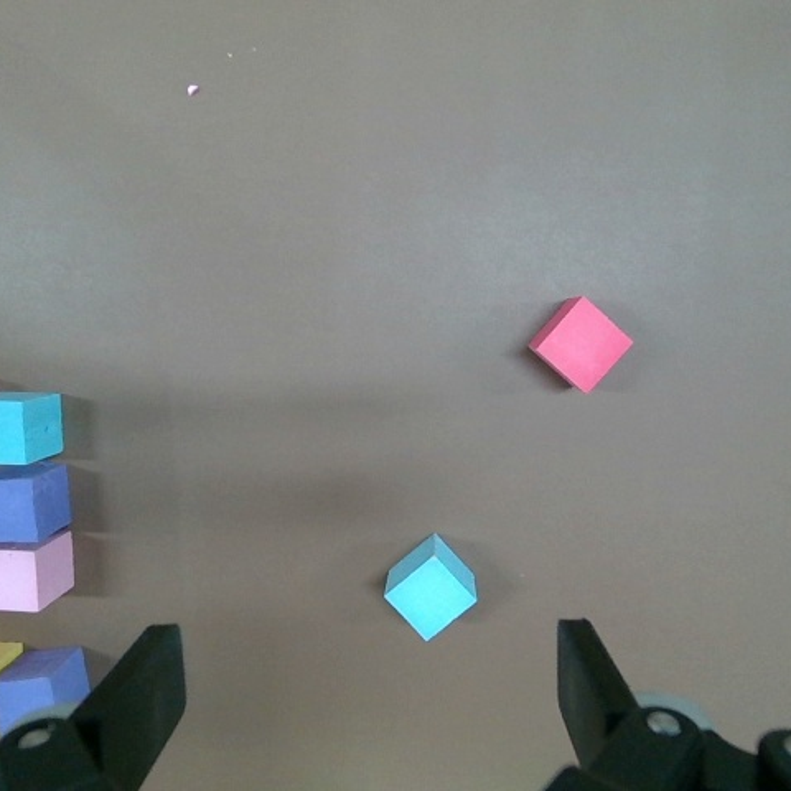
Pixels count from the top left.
- How far is it from the fingertips to the blue cube at x=430, y=589? Answer in cm. No need to be exact. Format: JSON
- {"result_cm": 42}
